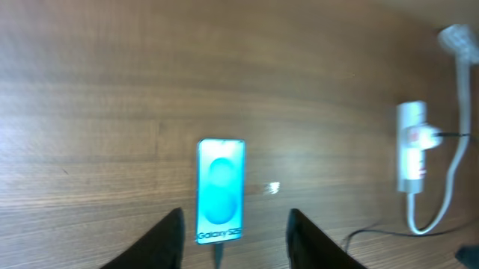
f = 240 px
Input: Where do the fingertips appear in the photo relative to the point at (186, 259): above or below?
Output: above
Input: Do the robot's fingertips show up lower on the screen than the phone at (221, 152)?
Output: yes
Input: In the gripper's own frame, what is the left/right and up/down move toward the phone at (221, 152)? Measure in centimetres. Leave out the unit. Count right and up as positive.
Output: -2.6, -10.3
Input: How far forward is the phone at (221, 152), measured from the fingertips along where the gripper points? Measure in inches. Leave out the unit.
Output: 9.1
